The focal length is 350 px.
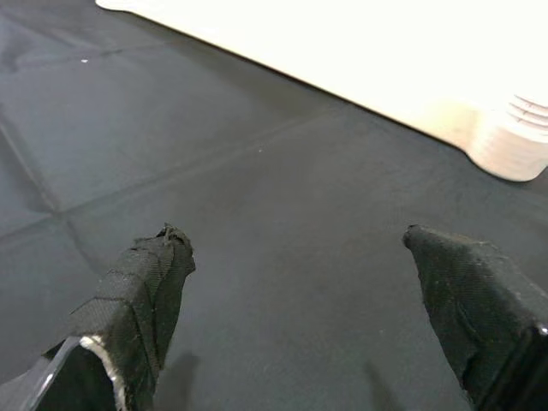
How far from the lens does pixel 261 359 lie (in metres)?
0.140

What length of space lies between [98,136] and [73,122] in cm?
2.4

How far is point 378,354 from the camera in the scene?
0.473ft

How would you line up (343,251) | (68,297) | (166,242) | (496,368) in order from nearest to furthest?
1. (496,368)
2. (166,242)
3. (68,297)
4. (343,251)

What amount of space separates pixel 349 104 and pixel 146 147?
0.177 m

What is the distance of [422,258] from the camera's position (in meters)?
0.096

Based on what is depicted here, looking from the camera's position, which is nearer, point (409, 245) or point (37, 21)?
point (409, 245)

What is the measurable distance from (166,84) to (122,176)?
0.390ft

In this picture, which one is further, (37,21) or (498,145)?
(37,21)

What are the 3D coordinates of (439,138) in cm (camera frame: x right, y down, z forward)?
(13.7, -5.6, 29.1)

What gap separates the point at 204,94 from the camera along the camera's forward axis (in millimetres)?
284

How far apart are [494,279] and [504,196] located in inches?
8.22

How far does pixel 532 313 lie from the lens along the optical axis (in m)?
0.061

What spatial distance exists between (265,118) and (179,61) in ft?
0.377

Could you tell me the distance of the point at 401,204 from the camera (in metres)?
0.222

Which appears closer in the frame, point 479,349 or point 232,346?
point 479,349

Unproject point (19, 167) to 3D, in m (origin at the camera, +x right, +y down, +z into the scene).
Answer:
(-0.144, -0.021, 0.193)

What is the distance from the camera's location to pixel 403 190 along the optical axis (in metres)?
0.233

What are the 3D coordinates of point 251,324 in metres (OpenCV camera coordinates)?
(-0.011, 0.052, 0.150)

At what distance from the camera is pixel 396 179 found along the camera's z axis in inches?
9.47

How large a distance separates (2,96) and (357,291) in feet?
0.893

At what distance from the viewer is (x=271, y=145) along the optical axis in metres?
0.247

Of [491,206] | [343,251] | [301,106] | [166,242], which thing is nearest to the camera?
[166,242]
